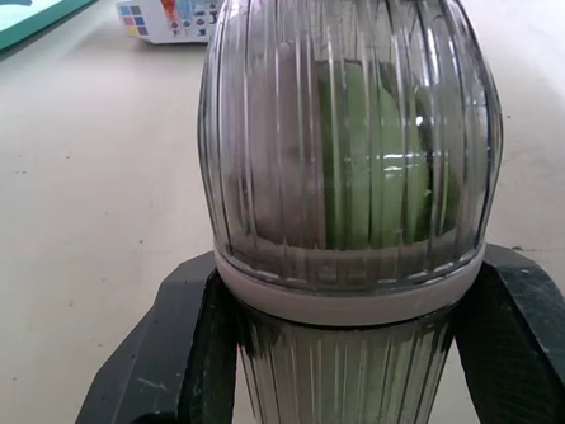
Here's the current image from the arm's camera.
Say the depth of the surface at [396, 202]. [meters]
0.062 m

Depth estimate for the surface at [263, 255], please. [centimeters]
6.8 cm

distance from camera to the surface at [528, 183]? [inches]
8.5 in

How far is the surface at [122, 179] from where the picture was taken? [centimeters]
22.5 cm

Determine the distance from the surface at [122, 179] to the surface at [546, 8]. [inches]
14.9 in

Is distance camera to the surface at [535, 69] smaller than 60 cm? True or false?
True

